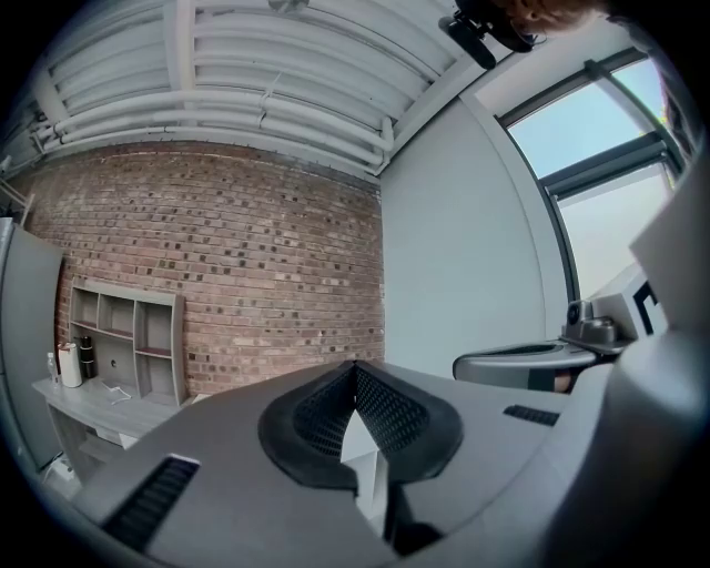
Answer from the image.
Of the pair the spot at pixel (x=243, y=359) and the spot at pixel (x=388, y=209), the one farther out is the spot at pixel (x=388, y=209).
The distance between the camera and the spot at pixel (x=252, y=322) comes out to 34.7 in.
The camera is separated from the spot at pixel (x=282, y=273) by 39.7 in.
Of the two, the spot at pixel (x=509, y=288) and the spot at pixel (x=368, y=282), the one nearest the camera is the spot at pixel (x=509, y=288).
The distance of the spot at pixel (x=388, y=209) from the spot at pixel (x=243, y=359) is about 62.5 in.
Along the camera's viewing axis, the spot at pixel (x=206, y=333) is 29.3 in out.
